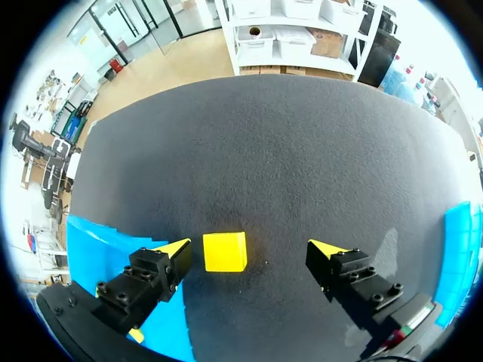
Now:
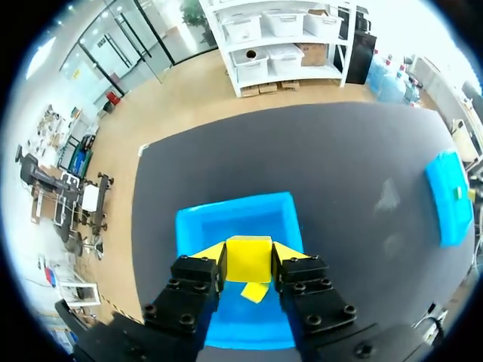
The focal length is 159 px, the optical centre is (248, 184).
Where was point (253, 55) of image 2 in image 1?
[257, 32]
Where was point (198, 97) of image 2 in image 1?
[195, 72]
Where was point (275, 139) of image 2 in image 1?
[202, 122]
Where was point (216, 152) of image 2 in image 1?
[134, 137]
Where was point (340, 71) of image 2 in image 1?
[354, 67]
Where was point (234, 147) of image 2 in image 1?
[151, 131]
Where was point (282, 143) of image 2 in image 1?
[211, 129]
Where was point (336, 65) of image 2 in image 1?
[351, 61]
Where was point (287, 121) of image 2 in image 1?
[235, 94]
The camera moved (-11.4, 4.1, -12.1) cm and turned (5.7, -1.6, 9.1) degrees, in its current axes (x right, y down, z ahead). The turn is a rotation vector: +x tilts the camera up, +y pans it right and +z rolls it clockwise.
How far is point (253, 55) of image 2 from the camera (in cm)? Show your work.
Match in image 1: (257, 32)
Lens distortion: too large to triangulate
Depth ~ 94.2 cm
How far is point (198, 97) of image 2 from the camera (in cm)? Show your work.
Match in image 1: (195, 72)
Lens distortion: too large to triangulate
Depth ~ 154.1 cm
